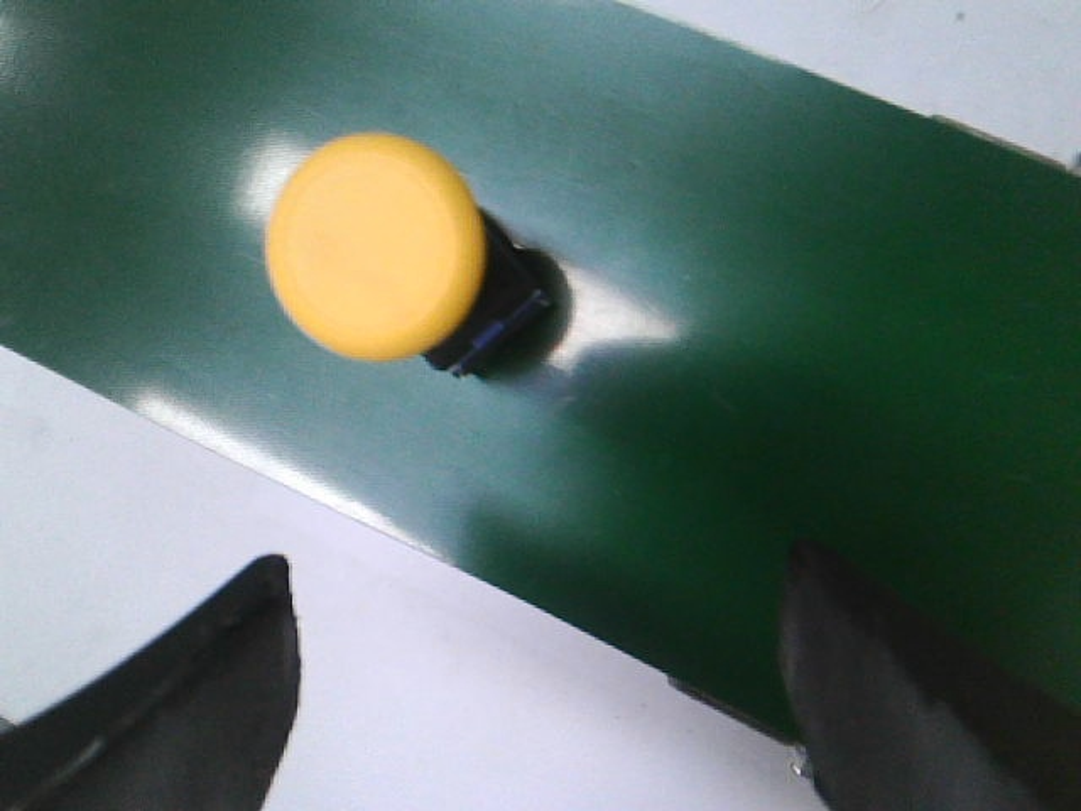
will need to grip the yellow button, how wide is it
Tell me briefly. 3.7 centimetres or so.
